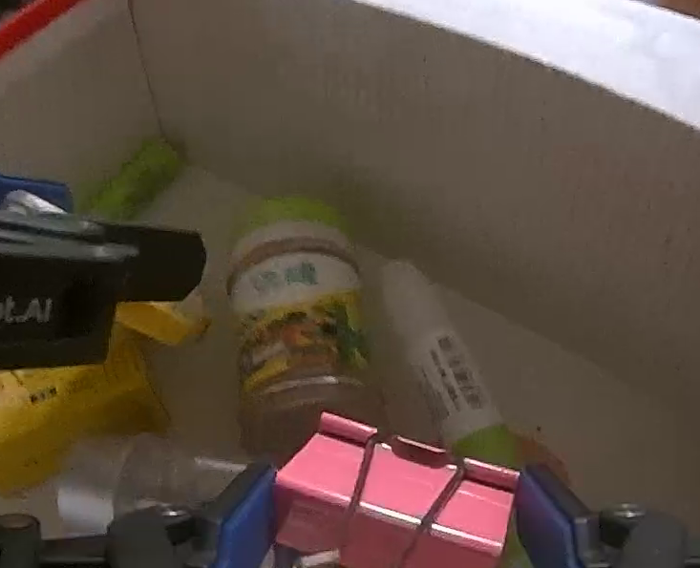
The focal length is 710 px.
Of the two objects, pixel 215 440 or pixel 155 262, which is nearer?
pixel 155 262

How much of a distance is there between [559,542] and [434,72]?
5.75 inches

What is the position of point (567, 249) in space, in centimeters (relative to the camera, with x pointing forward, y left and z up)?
(21.8, -6.8, 1.1)

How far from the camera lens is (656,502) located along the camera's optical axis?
21.1 centimetres

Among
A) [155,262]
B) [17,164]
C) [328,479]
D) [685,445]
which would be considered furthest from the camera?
[17,164]

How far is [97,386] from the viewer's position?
0.716 feet

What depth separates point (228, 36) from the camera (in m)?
0.248

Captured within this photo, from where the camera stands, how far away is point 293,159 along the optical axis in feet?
0.895

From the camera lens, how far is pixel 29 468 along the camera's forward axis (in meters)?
0.217

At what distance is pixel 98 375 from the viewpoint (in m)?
0.219

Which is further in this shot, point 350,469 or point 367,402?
point 367,402

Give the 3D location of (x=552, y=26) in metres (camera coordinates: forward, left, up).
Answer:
(0.382, -0.115, 0.150)

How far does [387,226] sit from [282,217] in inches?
1.87

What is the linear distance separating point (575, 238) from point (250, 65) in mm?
130

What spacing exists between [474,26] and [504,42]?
0.023 metres

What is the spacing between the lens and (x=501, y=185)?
0.218 meters

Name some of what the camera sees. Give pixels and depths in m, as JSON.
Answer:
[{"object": "pink binder clip", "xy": [394, 511], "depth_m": 0.134}]

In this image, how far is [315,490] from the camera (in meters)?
0.137
